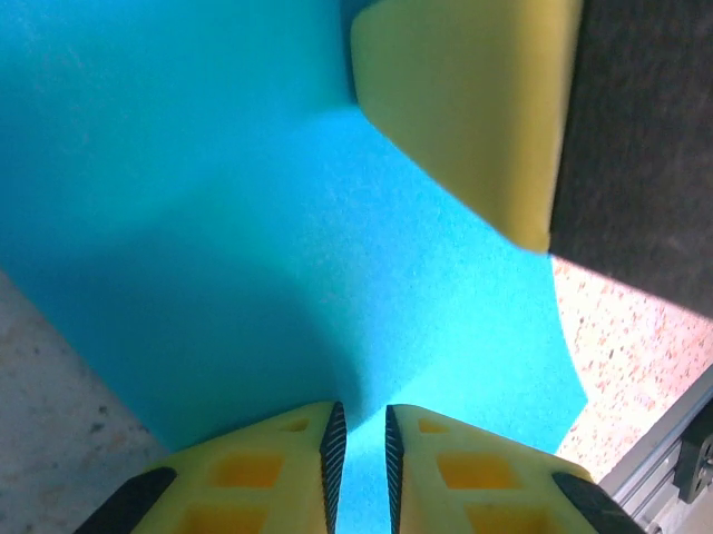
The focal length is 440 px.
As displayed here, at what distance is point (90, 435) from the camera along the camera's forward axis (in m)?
0.066

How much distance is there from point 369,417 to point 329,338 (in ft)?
0.087

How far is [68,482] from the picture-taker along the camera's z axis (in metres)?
0.066

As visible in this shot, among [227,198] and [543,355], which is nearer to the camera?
[227,198]

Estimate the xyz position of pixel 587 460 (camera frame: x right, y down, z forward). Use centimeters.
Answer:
(9.9, 8.3, 18.3)

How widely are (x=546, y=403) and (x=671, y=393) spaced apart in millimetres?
121

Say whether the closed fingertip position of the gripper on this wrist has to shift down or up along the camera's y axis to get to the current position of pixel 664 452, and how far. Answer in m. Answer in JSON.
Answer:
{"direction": "down", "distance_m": 0.072}

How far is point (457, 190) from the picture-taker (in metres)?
0.057

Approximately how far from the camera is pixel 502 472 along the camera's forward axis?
2.59 inches

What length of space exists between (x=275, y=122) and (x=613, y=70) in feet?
0.141

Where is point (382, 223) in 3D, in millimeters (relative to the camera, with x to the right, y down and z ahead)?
(5, -8, 81)

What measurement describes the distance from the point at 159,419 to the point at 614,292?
14.3 centimetres

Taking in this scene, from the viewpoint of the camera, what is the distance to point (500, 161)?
0.156ft

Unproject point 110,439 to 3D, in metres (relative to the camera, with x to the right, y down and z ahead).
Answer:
(-0.039, 0.027, 0.068)

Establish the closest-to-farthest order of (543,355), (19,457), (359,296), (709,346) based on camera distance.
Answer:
1. (19,457)
2. (359,296)
3. (543,355)
4. (709,346)

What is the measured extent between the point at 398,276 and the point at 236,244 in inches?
1.35

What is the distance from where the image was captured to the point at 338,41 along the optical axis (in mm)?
65

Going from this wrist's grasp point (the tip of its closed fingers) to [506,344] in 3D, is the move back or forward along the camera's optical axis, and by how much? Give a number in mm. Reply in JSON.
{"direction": "forward", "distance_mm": 25}

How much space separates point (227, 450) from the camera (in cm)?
7.0

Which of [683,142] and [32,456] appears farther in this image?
[32,456]

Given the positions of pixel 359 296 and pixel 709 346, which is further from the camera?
pixel 709 346

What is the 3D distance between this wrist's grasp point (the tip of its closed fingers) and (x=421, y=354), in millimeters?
20

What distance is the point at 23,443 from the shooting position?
61 mm

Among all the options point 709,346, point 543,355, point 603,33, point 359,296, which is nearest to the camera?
point 603,33

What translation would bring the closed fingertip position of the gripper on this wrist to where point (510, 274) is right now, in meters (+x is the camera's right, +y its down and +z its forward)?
(0.038, -0.032, 0.016)

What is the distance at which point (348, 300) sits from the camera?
0.082 meters

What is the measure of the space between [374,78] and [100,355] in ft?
0.186
